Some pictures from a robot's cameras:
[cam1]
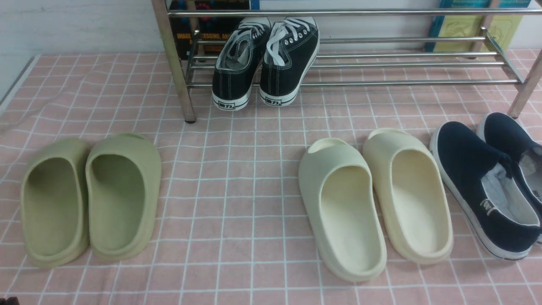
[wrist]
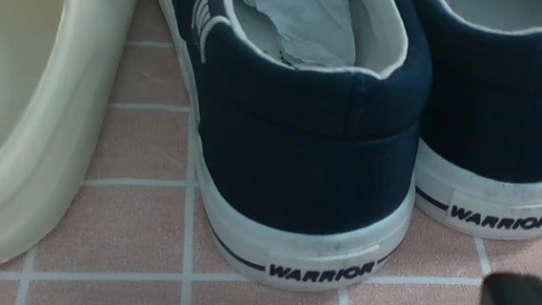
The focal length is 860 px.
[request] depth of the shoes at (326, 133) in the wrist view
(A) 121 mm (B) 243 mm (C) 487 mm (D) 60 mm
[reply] (B)
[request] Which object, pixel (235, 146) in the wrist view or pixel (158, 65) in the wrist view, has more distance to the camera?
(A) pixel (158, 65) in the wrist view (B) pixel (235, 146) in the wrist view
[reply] (A)
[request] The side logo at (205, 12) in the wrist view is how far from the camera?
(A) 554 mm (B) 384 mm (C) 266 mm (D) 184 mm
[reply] (C)
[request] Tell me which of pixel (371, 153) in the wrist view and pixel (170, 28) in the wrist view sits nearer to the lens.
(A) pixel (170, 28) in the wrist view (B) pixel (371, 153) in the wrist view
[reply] (B)
